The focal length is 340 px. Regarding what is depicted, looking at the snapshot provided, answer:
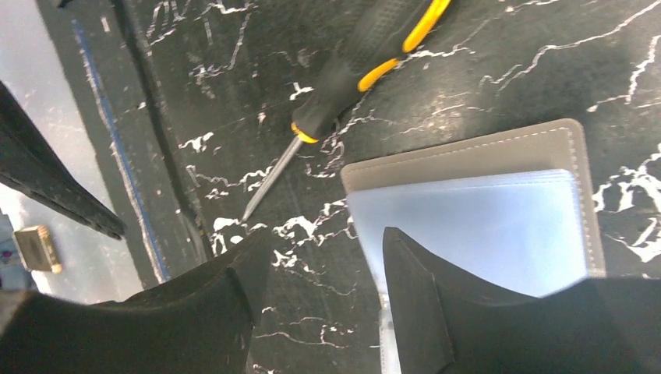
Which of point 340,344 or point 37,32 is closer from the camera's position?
point 340,344

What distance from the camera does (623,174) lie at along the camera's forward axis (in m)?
0.121

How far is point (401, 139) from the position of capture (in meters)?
0.164

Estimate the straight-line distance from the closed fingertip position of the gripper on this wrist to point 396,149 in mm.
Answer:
55

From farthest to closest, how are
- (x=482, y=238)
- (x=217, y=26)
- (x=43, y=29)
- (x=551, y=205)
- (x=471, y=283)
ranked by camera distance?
1. (x=43, y=29)
2. (x=217, y=26)
3. (x=482, y=238)
4. (x=551, y=205)
5. (x=471, y=283)

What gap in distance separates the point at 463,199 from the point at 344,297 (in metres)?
0.102

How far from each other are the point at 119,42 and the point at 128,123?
69mm

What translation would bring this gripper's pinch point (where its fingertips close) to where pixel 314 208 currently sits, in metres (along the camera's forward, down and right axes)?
(0.057, -0.008, -0.008)

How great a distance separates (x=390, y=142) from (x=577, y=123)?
7.6cm

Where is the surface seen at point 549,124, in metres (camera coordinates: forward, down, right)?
(0.128, -0.025, 0.084)

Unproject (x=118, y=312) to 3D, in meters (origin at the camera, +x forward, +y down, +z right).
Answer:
(0.043, 0.016, -0.027)

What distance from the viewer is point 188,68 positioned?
23.8 centimetres

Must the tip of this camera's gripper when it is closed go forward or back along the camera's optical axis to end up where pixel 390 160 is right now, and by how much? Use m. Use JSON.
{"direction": "forward", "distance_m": 0.019}

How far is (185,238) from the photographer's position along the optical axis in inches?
12.01

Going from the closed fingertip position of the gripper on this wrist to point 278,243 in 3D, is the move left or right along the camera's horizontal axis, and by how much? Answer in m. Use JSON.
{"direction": "left", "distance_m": 0.034}

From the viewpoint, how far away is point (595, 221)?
0.420 feet

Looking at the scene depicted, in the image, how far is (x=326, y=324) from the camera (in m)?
0.228

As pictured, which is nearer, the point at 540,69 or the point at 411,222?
the point at 540,69

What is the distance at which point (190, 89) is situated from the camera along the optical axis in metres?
0.243

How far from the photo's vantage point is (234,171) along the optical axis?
9.42 inches

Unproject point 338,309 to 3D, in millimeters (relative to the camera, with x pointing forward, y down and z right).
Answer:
(217, 77, 5)

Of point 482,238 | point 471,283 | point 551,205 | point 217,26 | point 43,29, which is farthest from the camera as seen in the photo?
point 43,29

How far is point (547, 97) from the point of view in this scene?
0.417 feet

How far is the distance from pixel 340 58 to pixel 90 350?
132 mm

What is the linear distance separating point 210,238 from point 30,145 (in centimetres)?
16.0

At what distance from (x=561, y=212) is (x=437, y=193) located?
49 millimetres
